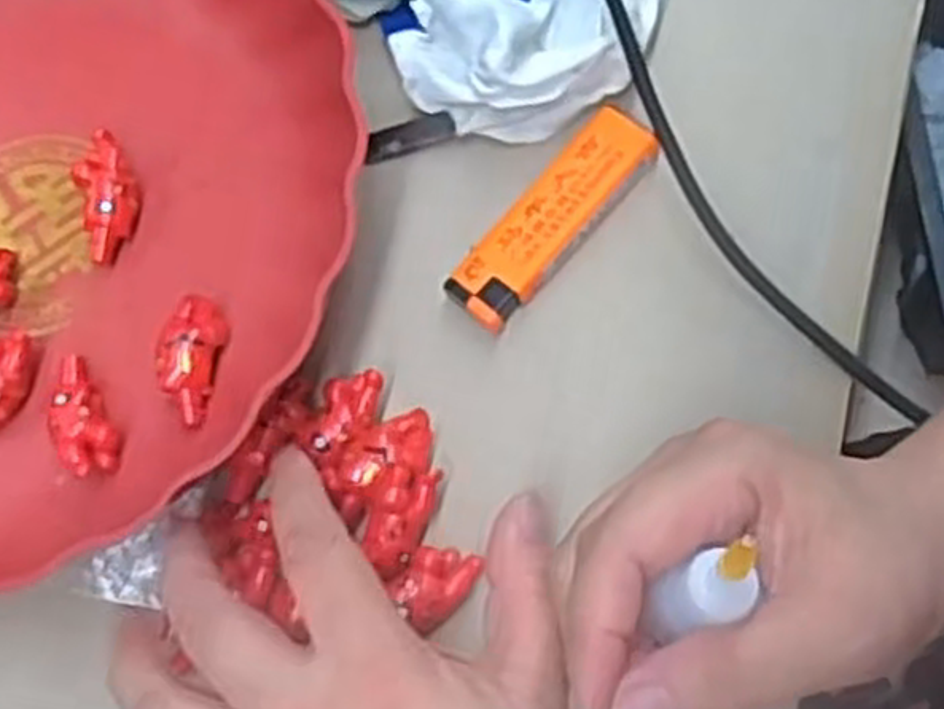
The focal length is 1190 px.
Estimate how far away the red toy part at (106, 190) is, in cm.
39.4
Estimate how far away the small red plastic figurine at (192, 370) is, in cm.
37.2
